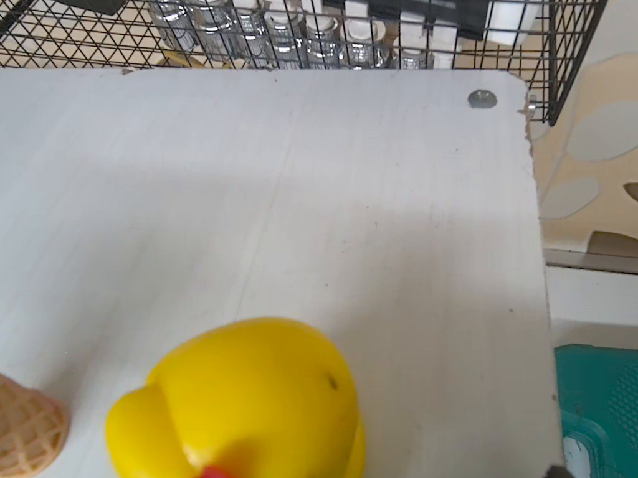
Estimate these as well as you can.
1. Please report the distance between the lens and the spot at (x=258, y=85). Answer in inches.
7.9 inches
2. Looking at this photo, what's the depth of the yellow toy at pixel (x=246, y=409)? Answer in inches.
2.7 inches
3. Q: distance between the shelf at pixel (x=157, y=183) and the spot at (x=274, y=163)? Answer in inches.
1.9 inches
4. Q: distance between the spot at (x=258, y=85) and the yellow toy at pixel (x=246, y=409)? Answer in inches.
6.4 inches
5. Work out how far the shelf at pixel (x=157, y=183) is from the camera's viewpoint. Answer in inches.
7.0 inches
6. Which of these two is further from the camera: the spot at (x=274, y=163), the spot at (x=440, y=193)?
The spot at (x=274, y=163)
